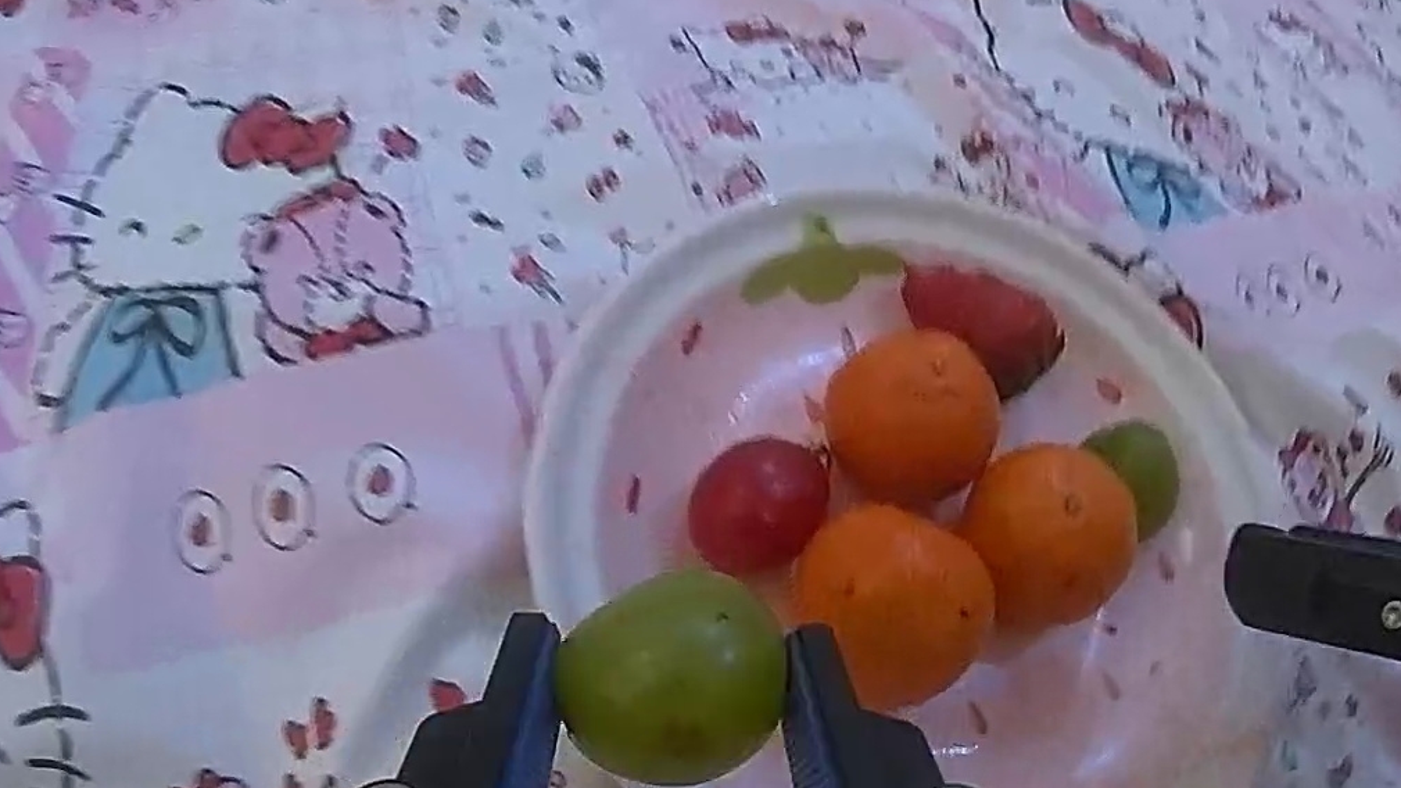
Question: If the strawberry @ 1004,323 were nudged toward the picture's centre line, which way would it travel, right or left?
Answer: left

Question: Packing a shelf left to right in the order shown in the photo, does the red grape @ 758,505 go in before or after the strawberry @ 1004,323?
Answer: before

